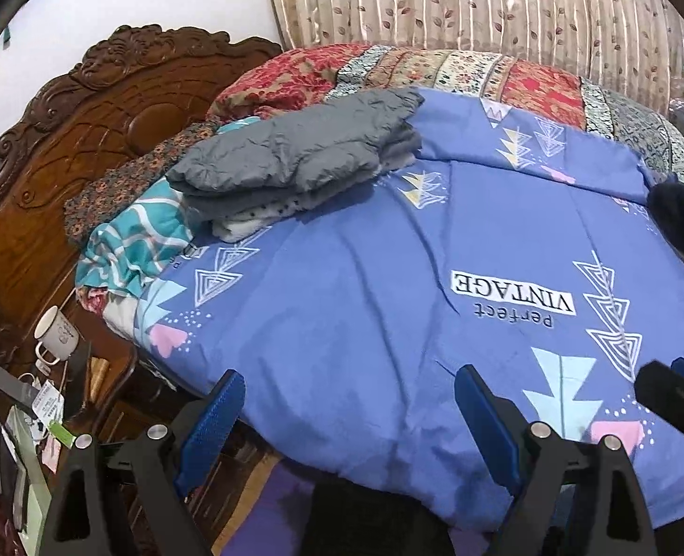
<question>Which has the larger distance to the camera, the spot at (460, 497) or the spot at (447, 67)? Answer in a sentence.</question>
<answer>Of the spot at (460, 497) and the spot at (447, 67), the camera is farther from the spot at (447, 67).</answer>
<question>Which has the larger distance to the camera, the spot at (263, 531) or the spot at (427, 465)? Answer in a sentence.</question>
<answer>Of the spot at (263, 531) and the spot at (427, 465), the camera is farther from the spot at (263, 531).</answer>
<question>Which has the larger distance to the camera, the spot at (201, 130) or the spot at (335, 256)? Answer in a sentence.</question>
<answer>Of the spot at (201, 130) and the spot at (335, 256), the camera is farther from the spot at (201, 130).</answer>
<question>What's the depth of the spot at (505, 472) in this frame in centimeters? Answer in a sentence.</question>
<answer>The spot at (505, 472) appears at a camera distance of 5.9 cm.</answer>
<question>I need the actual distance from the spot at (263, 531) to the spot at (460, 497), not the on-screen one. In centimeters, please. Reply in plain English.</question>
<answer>Straight-line distance, the spot at (263, 531) to the spot at (460, 497): 65.8 cm.</answer>
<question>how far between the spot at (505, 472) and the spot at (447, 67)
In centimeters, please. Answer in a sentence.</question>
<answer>The distance from the spot at (505, 472) to the spot at (447, 67) is 86.2 cm.</answer>
